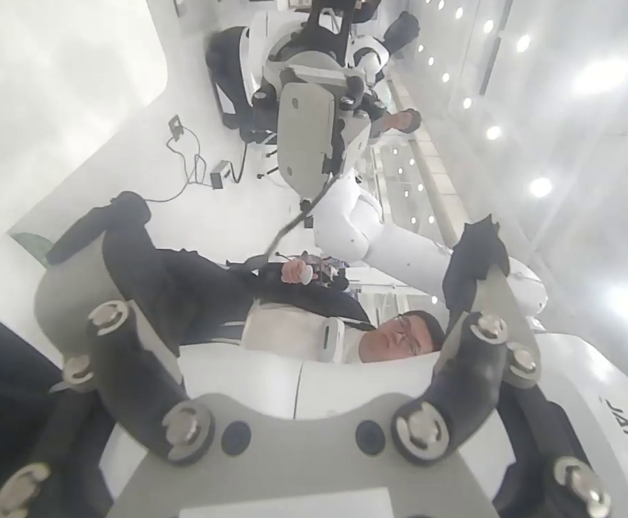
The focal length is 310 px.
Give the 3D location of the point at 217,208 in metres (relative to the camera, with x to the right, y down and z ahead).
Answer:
(-0.740, -0.407, 2.355)

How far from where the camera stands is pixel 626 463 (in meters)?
0.308

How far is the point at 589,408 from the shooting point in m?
0.333

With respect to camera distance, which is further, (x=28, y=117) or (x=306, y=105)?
(x=28, y=117)

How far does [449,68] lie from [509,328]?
7.231 meters

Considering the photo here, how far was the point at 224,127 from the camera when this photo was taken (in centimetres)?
231.4

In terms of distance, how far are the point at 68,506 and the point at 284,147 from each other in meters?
0.153

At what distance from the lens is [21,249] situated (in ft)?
2.046

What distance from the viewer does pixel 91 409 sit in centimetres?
7.1

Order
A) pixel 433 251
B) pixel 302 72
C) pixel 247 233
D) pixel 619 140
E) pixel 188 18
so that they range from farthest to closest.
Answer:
pixel 619 140
pixel 247 233
pixel 188 18
pixel 433 251
pixel 302 72

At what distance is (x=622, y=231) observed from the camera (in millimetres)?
3524

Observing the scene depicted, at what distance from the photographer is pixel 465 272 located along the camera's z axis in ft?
0.338

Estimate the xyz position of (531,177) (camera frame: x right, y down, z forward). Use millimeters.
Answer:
(3308, -1269, 4629)

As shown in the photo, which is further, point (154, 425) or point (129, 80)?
point (129, 80)

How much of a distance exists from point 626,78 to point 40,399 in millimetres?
5342

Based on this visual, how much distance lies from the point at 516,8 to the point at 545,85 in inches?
52.86

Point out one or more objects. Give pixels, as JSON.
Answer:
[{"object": "zip tie", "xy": [287, 231]}]

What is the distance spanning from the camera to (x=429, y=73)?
241.16 inches
